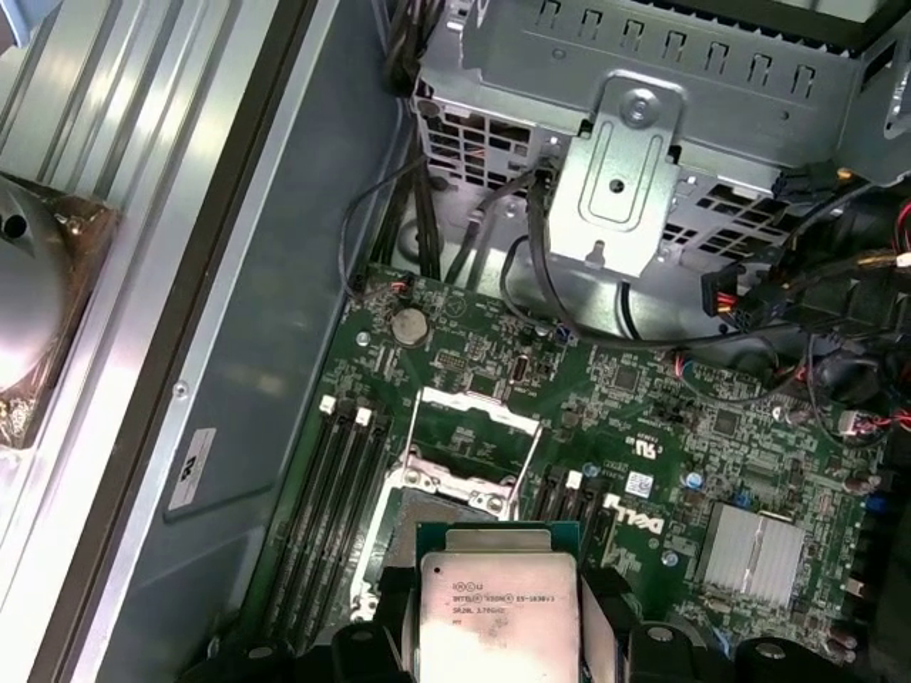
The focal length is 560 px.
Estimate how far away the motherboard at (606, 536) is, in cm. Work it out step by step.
Real size ≈ 30.2 cm
Edges: (299, 444), (841, 608)
Size in the image = √((841 − 299)² + (608 − 444)²) = 566 px
Depth = focal length × real size ÷ size in the image = 560 × 30.2 ÷ 566 = 29.9 cm
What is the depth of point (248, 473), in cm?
26.0
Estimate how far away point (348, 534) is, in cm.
30.5
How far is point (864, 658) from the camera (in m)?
0.28
